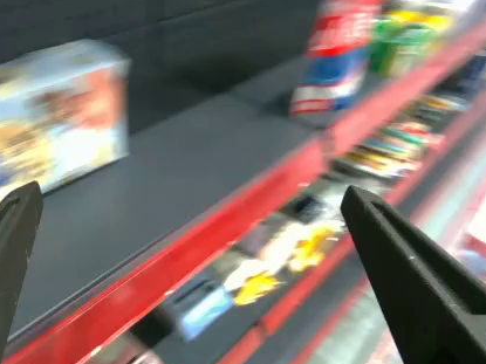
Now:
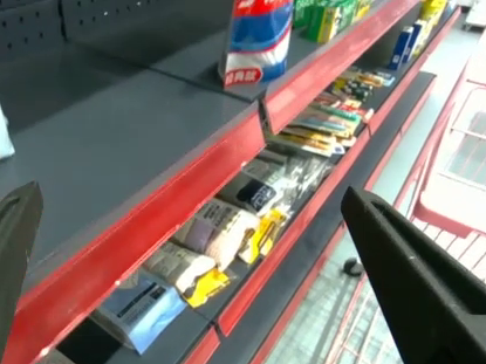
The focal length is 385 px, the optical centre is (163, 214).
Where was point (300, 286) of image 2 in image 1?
[342, 301]
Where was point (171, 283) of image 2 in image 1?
[222, 280]
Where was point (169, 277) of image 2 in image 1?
[221, 275]
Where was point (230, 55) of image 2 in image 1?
[300, 88]
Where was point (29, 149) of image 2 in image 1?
[136, 156]
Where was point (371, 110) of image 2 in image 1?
[439, 135]
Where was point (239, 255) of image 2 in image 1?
[288, 263]
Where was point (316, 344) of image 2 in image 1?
[354, 360]
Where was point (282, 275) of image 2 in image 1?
[327, 289]
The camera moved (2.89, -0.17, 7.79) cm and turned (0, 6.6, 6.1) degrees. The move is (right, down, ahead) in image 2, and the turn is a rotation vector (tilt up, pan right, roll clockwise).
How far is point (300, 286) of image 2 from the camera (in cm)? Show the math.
Match in image 1: (342, 301)
Lens distortion: small
Corrected for the turn = (342, 301) rotated by (0, -6.6, -6.1) degrees = (298, 281)
Parallax in y = 281 − 286 = -5 px, too small to triangulate
Depth ≈ 117.0 cm
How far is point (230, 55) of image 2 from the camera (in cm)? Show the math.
Match in image 1: (300, 88)
Lens distortion: small
Corrected for the turn = (300, 88) rotated by (0, -6.6, -6.1) degrees = (238, 81)
Parallax in y = 81 − 55 = 26 px
Pixels from centre = 81 − 214 = -133 px
Depth = (focal length × move down − pixels from centre × move ahead) ÷ parallax = (385 × (-0.17) − (-133) × 7.79) ÷ 26 = (-65.45 − (-1036.07)) ÷ 26 = 970.62 ÷ 26 = 37.3 cm
